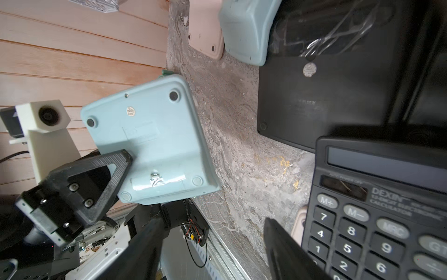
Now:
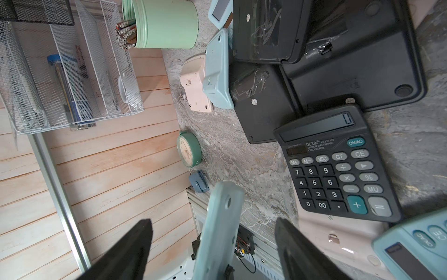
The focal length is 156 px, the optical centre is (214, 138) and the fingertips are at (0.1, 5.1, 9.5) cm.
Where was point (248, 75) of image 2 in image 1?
[332, 4]
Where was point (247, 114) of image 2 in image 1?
[279, 88]
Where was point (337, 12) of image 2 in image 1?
out of view
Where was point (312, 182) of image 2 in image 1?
[342, 245]
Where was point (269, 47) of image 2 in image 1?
out of view
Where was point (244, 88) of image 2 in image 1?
[304, 34]
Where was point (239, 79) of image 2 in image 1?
[304, 10]
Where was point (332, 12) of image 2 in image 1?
out of view
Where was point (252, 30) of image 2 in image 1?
out of view
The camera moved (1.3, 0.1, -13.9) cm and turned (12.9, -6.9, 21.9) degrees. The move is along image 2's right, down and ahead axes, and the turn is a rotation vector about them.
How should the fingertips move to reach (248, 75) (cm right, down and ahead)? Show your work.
In image 1: (332, 4)
Lens distortion: small
Corrected for the turn = (332, 4) rotated by (-12.9, 6.9, -21.9) degrees = (291, 17)
Shift in y = 17 - 75 = -58 px
Pixels from centre = 17 - 138 = -121 px
Depth = (focal length × move down - pixels from centre × move ahead) / shift = (156 × 0.1 - (-121) × (-13.9)) / (-58) = (15.6 - 1681.9) / (-58) = -1666.3 / (-58) = 28.7 cm
Right of the camera ≈ 6.2 cm
Down from the camera ≈ -10.7 cm
Offset = (right, down, depth) - fingertips = (6.2, -10.7, 28.7) - (0.1, 5.1, 9.5) = (6.1, -15.8, 19.2) cm
Would closing now pinch that exact spot? no
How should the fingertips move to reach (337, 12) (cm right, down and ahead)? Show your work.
In image 1: out of view, so can't triangulate
Depth ≈ 16.3 cm
Right of the camera ≈ 12.9 cm
Down from the camera ≈ -12.3 cm
Offset = (right, down, depth) - fingertips = (12.9, -12.3, 16.3) - (0.1, 5.1, 9.5) = (12.8, -17.4, 6.8) cm
Would closing now pinch that exact spot? no
